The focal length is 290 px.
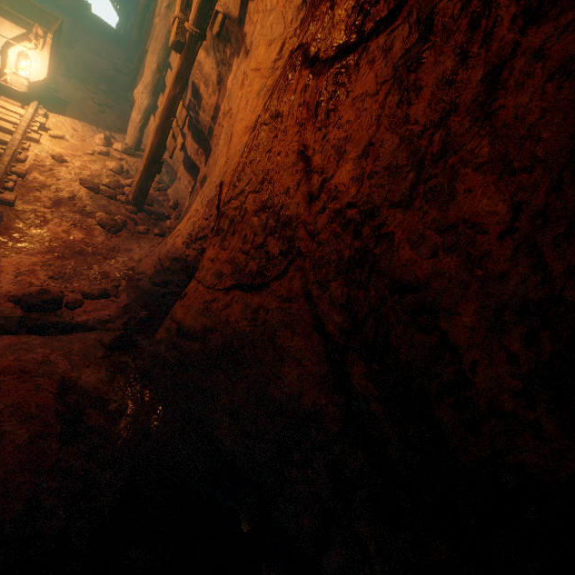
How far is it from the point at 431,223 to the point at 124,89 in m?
12.2

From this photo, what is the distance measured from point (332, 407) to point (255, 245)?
58.0 inches

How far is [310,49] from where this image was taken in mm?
2224

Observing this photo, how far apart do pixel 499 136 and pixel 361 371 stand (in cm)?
131

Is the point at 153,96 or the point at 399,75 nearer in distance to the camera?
the point at 399,75

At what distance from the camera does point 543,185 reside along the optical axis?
1.00 m

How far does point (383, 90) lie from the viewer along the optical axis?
64.3 inches

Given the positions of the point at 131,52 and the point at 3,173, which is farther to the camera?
the point at 131,52

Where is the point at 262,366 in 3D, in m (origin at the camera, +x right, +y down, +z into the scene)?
(-0.20, 0.66, 2.44)

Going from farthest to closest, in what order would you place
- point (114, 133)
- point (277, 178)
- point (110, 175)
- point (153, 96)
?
point (114, 133)
point (153, 96)
point (110, 175)
point (277, 178)

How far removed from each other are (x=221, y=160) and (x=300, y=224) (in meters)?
2.31

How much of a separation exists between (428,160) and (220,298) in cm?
205

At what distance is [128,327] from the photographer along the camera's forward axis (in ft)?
12.0

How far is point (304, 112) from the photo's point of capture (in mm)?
2211

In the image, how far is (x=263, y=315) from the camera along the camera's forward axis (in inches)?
97.8

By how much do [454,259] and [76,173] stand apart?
610 cm

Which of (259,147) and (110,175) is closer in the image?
(259,147)

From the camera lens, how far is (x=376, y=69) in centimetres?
169

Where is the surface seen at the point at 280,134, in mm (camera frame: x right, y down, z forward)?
(-62, -1317, 2508)

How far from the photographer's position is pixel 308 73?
86.0 inches

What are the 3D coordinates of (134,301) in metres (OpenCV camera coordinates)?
(-2.04, 0.18, 3.89)

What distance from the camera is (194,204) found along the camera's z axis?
4411mm

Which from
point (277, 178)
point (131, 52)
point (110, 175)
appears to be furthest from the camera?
point (131, 52)
